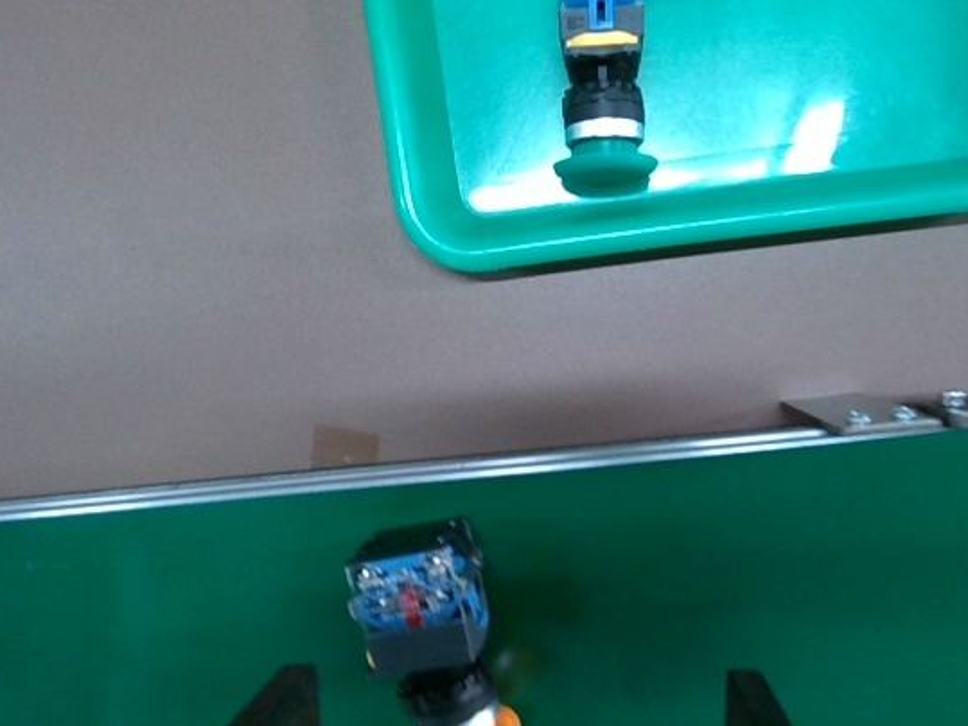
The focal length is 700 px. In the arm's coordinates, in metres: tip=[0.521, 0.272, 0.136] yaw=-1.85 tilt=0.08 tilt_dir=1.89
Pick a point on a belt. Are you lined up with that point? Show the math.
Belt: pixel (606, 647)
Spot straight below the gripper: (552, 578)
Gap right in the image ≈ 0.018 m
Gap up in the image ≈ -0.025 m
Image right, in the arm's axes = (cos(yaw), sin(yaw)) = (cos(-1.85), sin(-1.85)) = (-0.276, -0.961)
Image up, in the arm's axes = (-sin(yaw), cos(yaw)) = (0.961, -0.276)
Move = gap right × image right + gap up × image up = 0.018 × (-0.276, -0.961) + (-0.025) × (0.961, -0.276) = (-0.029, -0.010) m
New position = tip + move = (0.521, 0.272) + (-0.029, -0.010) = (0.492, 0.262) m
Length of the move = √((-0.029)² + (-0.010)²) = 0.031 m
Lined up (within 0.02 m)? 0.031 ≥ 0.02, so no
